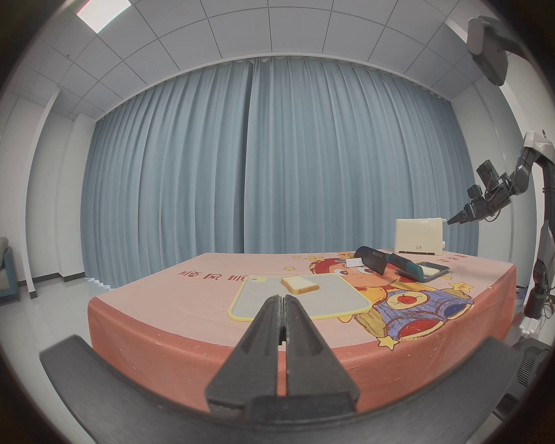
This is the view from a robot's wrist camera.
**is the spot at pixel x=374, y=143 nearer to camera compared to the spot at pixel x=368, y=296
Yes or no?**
No

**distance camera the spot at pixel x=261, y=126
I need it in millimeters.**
Around 1214 millimetres

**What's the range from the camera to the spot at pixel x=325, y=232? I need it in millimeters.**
Around 1171 millimetres

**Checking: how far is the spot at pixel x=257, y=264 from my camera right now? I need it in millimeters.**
Around 528 millimetres

